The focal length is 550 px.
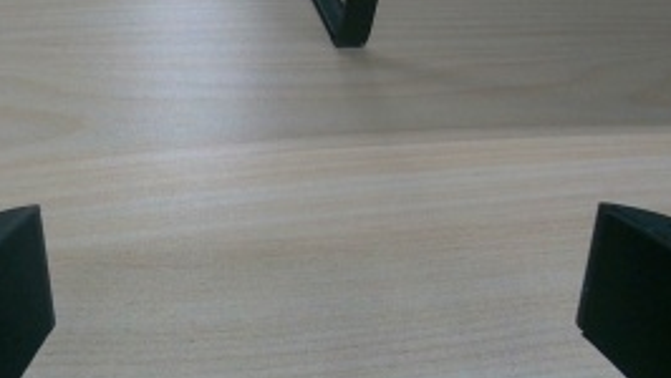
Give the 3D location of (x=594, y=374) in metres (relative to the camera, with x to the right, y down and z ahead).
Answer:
(0.069, 0.050, 0.157)

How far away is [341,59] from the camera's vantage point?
0.25m

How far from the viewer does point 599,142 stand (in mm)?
234

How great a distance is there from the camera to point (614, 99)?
0.850 feet

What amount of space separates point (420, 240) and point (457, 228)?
15 millimetres

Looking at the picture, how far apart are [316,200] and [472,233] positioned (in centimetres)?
5.2

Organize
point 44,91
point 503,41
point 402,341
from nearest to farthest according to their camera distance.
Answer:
point 402,341 < point 44,91 < point 503,41

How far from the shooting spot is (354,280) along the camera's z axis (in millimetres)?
164

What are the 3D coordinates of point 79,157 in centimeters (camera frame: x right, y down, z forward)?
(-8.8, -1.1, 17.9)

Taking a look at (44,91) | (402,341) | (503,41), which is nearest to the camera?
(402,341)

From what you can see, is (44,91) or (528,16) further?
(528,16)

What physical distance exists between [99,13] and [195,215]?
0.13m

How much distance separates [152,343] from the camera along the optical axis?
5.44 inches

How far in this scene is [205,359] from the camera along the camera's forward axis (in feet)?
0.45

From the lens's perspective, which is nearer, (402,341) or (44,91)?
(402,341)

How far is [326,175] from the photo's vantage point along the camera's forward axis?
0.635 feet

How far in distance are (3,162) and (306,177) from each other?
0.337 ft

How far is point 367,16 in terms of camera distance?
250mm

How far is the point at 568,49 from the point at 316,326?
210 millimetres

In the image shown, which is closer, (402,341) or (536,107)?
(402,341)

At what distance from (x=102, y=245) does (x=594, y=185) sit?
174 millimetres

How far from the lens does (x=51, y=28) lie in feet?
0.75

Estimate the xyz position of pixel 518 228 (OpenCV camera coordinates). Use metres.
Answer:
(0.060, 0.013, 0.191)
